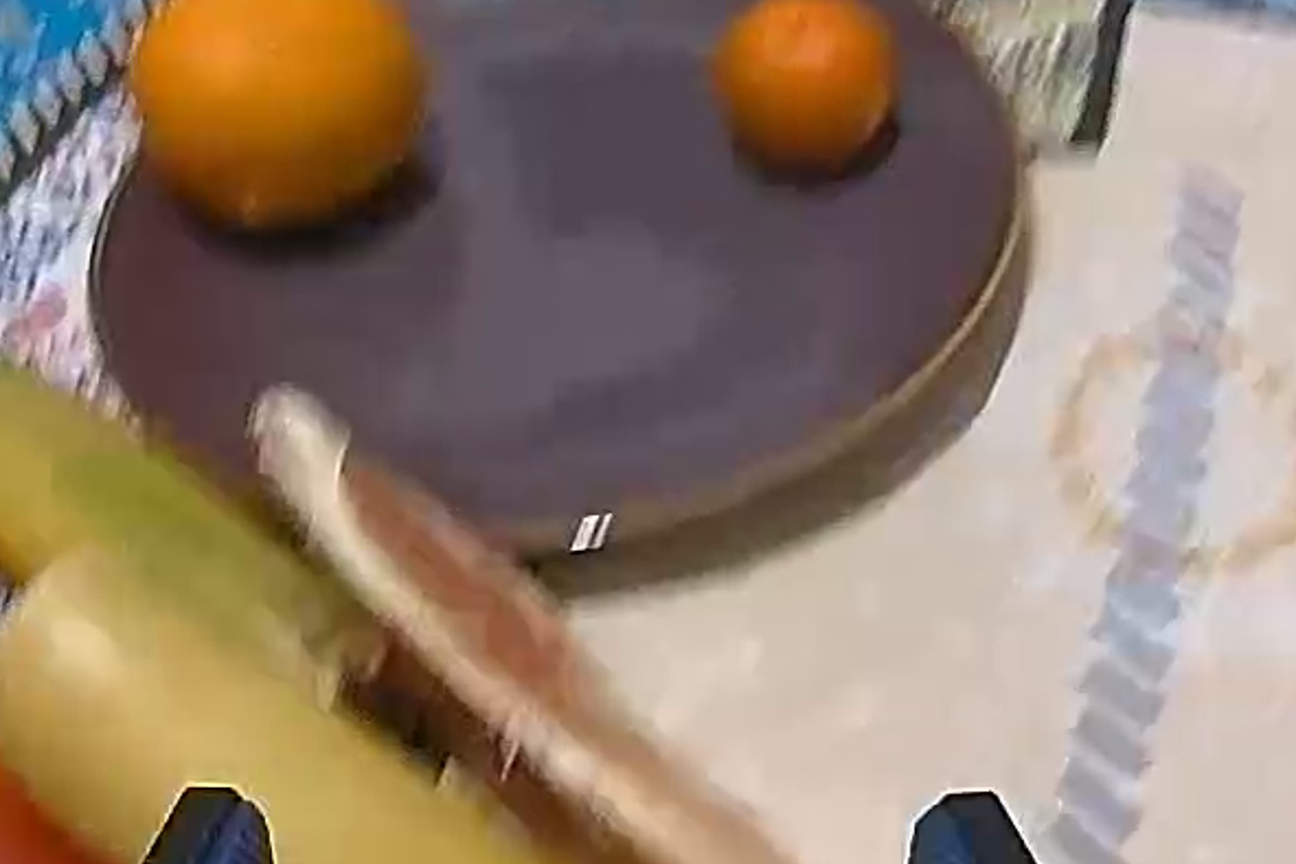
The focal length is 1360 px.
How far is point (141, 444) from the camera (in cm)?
22.9
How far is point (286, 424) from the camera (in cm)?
18.4
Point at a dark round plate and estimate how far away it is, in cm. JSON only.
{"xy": [601, 312], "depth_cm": 26.3}
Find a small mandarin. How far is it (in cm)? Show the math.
Position in the image: (810, 71)
Endpoints: (713, 80), (900, 80)
Size in pixels = 900 - 713 = 187 px
Actual size ≈ 3.8 cm
Depth = focal length × actual size / size in pixels = 1360 × 3.8 / 187 = 27.6 cm
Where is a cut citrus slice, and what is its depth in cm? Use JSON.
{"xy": [558, 707], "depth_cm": 17.9}
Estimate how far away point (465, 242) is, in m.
0.282
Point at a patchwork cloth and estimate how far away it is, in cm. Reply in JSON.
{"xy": [1237, 444], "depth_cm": 23.0}
